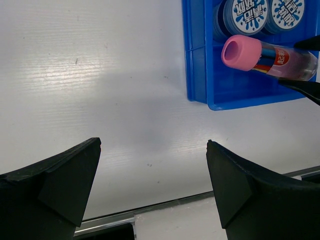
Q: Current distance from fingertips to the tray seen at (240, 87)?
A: I estimate 28.7 centimeters.
